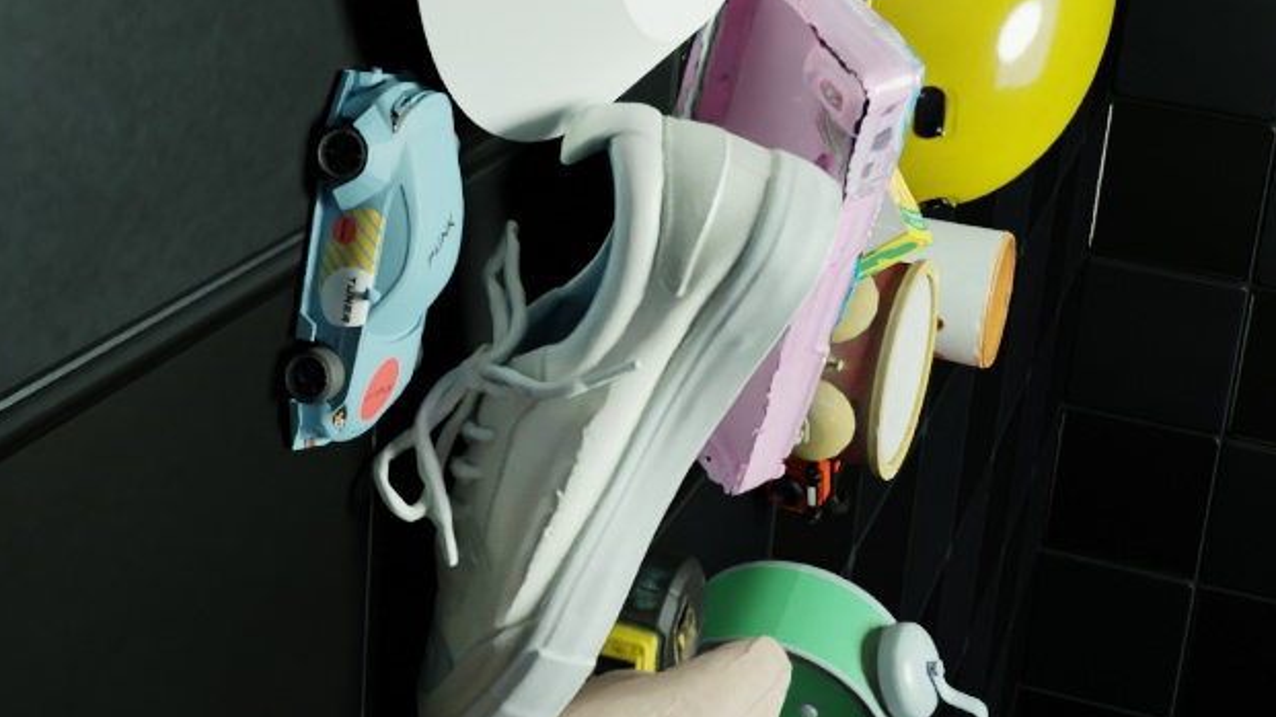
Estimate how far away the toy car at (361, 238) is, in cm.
52.7
